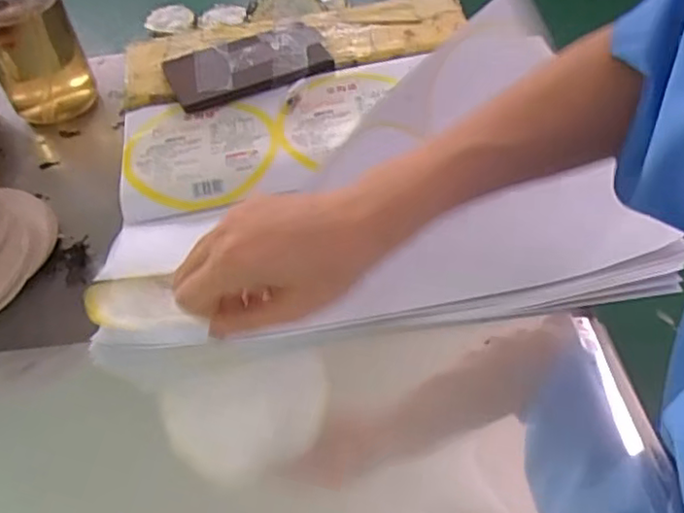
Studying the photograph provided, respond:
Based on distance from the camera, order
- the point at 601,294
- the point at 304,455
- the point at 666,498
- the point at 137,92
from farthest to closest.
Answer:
the point at 137,92, the point at 304,455, the point at 601,294, the point at 666,498

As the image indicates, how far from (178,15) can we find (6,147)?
5.037 feet

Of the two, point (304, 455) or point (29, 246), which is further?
point (304, 455)

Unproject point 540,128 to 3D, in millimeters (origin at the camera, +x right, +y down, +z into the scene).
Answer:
(118, -76, 376)

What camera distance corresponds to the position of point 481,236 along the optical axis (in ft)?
1.952

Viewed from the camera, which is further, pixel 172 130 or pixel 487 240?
pixel 172 130

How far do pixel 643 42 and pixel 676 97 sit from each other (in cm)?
6.4

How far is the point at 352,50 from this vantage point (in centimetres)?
74.1

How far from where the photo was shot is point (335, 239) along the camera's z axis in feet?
1.157

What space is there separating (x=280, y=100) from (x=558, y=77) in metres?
0.378

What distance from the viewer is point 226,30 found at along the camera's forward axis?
785 mm

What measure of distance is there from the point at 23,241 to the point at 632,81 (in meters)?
0.474

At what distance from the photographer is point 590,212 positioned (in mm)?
566

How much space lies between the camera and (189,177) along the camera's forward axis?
0.624 m

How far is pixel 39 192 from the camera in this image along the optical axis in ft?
2.200

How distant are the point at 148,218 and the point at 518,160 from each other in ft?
1.225

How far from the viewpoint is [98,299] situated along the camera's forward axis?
1.410 feet

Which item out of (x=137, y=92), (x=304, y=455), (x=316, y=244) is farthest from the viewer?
(x=137, y=92)

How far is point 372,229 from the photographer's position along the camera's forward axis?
365mm

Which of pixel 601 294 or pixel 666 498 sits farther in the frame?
pixel 601 294

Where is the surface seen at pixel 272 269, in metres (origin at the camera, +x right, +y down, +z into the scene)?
(-0.038, 0.007, 0.345)

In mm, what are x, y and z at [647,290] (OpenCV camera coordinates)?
(247, 28, 510)

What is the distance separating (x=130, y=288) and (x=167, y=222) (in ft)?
0.561
